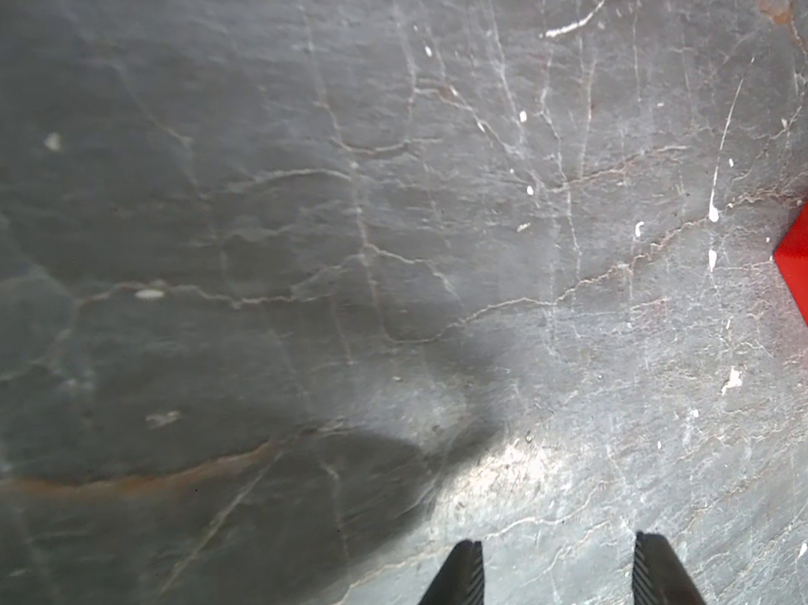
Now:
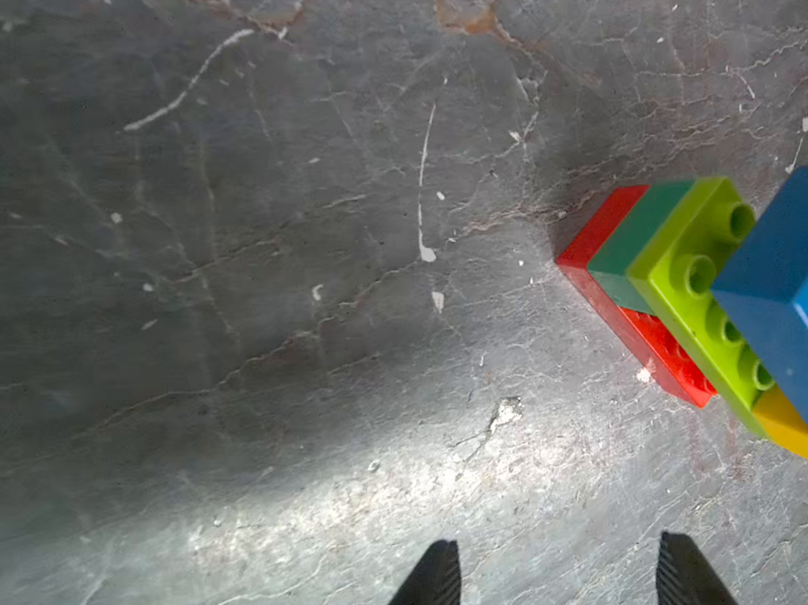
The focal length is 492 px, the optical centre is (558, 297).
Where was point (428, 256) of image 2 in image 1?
[714, 216]
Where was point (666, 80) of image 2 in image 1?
out of view
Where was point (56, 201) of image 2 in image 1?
[486, 87]
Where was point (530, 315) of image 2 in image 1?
[765, 289]
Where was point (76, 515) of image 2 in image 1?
[432, 407]
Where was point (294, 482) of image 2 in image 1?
[589, 410]
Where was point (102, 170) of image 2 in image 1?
[522, 68]
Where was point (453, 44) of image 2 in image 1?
[763, 29]
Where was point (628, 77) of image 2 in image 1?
out of view
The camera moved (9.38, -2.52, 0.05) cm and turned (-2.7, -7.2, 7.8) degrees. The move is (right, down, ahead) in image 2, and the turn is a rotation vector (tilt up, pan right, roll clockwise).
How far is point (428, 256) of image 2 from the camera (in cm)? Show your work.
Same point in image 1: (714, 216)
Lens distortion: small
Corrected for the turn = (714, 216) rotated by (2.7, 7.2, -7.8) degrees = (772, 161)
Parallax in x = 772 − 428 = 344 px
Pixels from centre = 772 − 558 = 214 px
Depth = (focal length × move right − pixels from centre × move ahead) / parallax = (492 × 9.38 − 214 × 0.05) / 344 = (4614.96 − 10.7) / 344 = 4604.26 / 344 = 13.4 cm
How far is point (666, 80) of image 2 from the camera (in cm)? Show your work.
Same point in image 1: out of view, so can't triangulate
Depth ≈ 16.2 cm
